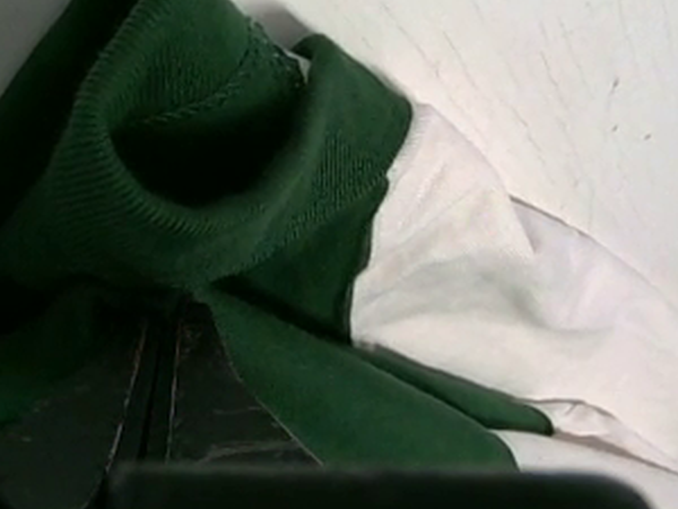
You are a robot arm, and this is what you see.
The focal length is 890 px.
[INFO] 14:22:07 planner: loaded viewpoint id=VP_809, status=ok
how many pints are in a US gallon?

8 pints

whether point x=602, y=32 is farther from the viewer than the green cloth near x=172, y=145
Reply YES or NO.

YES

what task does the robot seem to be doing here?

handling or folding a garment

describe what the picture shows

A close-up of crumpled dark green and white fabric with ribbed parts lying on a scuffed white surface, with dark gripper parts at the bottom edge.

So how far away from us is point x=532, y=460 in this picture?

355 millimetres

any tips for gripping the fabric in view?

pinch a single layer gently, avoid snagging

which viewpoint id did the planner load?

VP_809

